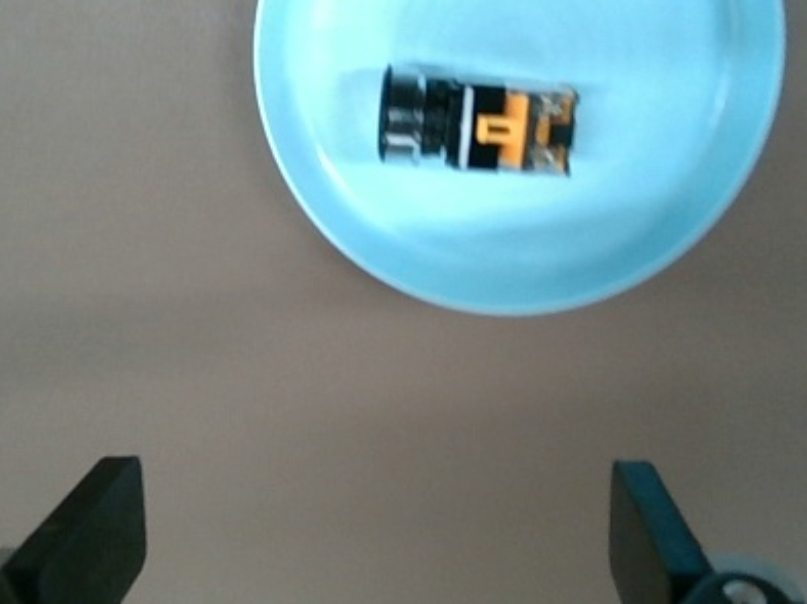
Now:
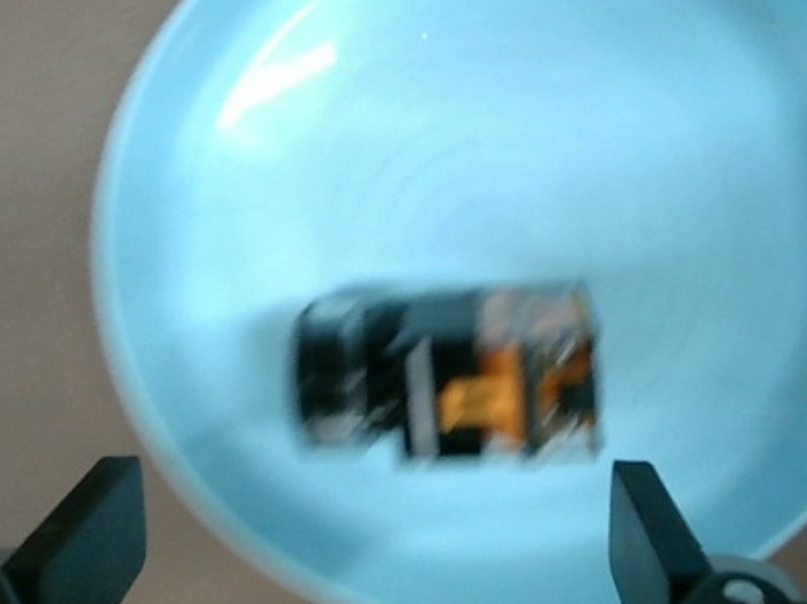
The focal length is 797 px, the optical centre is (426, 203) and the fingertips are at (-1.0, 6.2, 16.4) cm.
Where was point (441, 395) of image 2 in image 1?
[476, 122]
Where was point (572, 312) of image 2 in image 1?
[562, 86]
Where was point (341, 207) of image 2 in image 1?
[415, 9]
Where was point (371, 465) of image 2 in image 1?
[424, 169]
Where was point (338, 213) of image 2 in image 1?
[413, 13]
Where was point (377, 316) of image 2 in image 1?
[434, 82]
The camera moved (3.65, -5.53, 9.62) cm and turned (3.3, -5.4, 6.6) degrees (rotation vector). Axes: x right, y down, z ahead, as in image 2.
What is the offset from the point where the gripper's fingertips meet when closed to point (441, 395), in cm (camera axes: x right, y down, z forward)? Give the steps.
Match in image 1: (476, 122)
Lens distortion: small
Without the rotation = (476, 122) rotated by (-3.3, 5.4, -6.6) degrees = (544, 158)
Parallax in y = 158 − 395 = -237 px
Pixels from centre = 158 − 203 = -45 px
Depth = (focal length × move down − pixels from centre × move ahead) ÷ parallax = (797 × (-5.53) − (-45) × 9.62) ÷ (-237) = (-4407.41 − (-432.9)) ÷ (-237) = -3974.51 ÷ (-237) = 16.8 cm
Right of the camera = (x − centre x) × depth ÷ focal length = (441 − 426) × 16.8 ÷ 797 = 0.3 cm
Down from the camera = (y − centre y) × depth ÷ focal length = (395 − 203) × 16.8 ÷ 797 = 4.0 cm
From the fingertips = (right, down, depth) − fingertips = (0.3, 4.0, 16.8) − (-1.0, 6.2, 16.4) = (1.3, -2.2, 0.4) cm
Between the fingers? no
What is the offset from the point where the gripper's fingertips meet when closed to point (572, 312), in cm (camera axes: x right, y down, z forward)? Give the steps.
Match in image 1: (562, 86)
Lens distortion: small
Without the rotation = (562, 86) rotated by (-3.3, 5.4, -6.6) degrees = (627, 111)
Parallax in y = 111 − 312 = -201 px
Pixels from centre = 111 − 203 = -92 px
Depth = (focal length × move down − pixels from centre × move ahead) ÷ parallax = (797 × (-5.53) − (-92) × 9.62) ÷ (-201) = (-4407.41 − (-885.04)) ÷ (-201) = -3522.37 ÷ (-201) = 17.5 cm
Right of the camera = (x − centre x) × depth ÷ focal length = (572 − 426) × 17.5 ÷ 797 = 3.2 cm
Down from the camera = (y − centre y) × depth ÷ focal length = (312 − 203) × 17.5 ÷ 797 = 2.4 cm
From the fingertips = (right, down, depth) − fingertips = (3.2, 2.4, 17.5) − (-1.0, 6.2, 16.4) = (4.2, -3.8, 1.1) cm
Between the fingers? no
